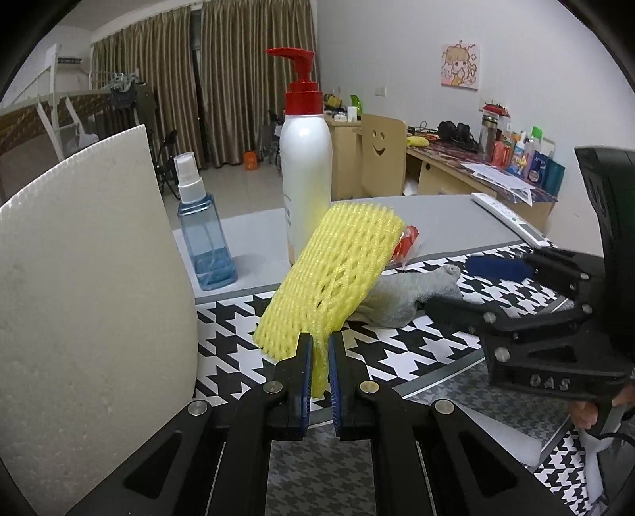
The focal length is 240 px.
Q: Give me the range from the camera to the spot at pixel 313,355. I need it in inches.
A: 4.7in, roughly.
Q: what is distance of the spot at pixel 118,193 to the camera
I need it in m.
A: The spot at pixel 118,193 sits about 0.074m away.
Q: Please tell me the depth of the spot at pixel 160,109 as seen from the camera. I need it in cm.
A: Approximately 218.9cm.
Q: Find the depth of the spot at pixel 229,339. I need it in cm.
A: Close to 18.3cm.
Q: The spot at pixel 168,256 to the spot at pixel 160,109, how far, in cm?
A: My estimate is 367.6cm.
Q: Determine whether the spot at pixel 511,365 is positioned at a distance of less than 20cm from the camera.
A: Yes
